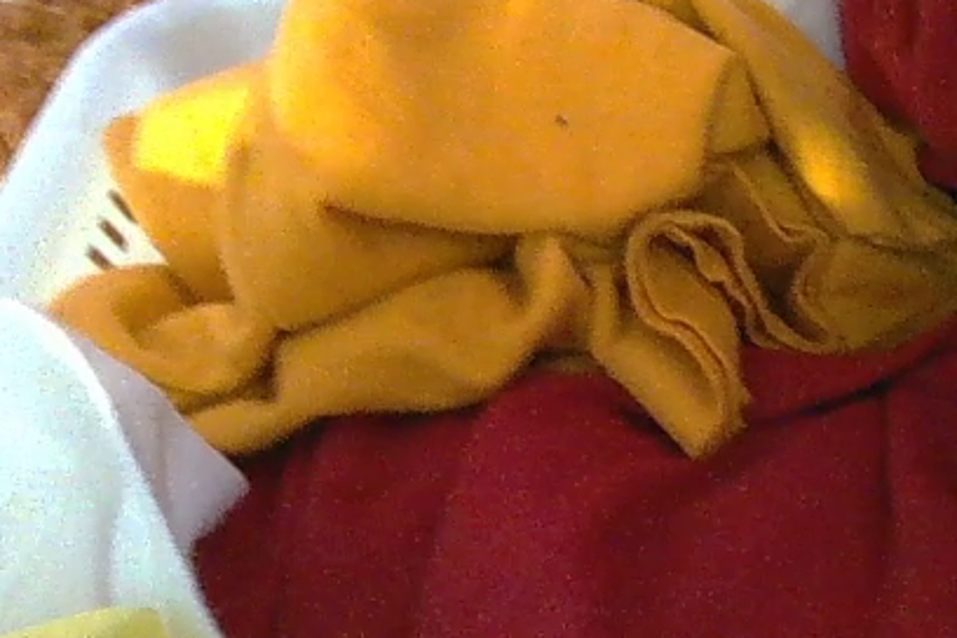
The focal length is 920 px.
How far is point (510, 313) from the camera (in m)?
0.14
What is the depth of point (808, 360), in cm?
14.8
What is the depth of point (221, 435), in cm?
14.0
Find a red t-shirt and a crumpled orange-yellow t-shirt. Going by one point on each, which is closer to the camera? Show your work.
Red t-shirt: pixel (786, 587), depth ≈ 10.5 cm
Crumpled orange-yellow t-shirt: pixel (531, 146), depth ≈ 14.4 cm
Depths: 10.5 < 14.4
Closer to the camera: red t-shirt
